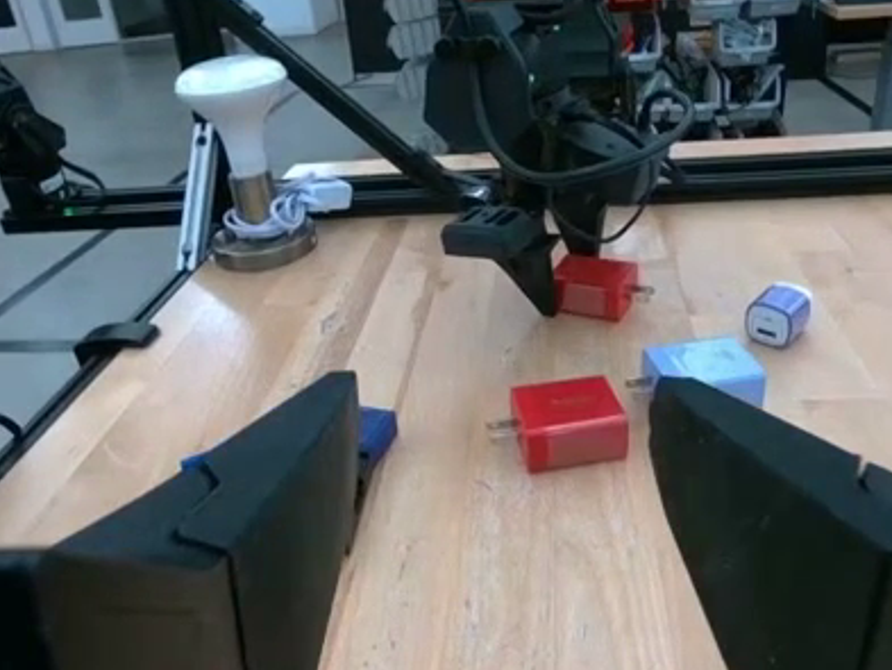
How much further along its pointing direction must the tool tip go to reach the level of the red block at 570,416?
Options: 242 millimetres | 117 millimetres
242 millimetres
How far laterally do the gripper fingers have to travel to be aligned with the red block at 570,416?
Options: right 62 millimetres | left 62 millimetres
right 62 millimetres
Which vertical adjustment, up or down in the camera picture, aims the jaws straight at the red block at 570,416?
Options: up | down
down
